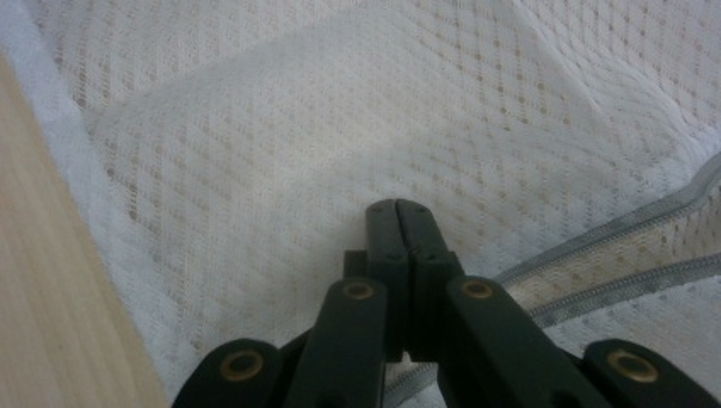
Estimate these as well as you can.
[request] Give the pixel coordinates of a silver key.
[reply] I can't see the silver key here.
[request] Locate the zipper with one point.
[reply] (633, 220)
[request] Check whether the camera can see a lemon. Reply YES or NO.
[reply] NO.
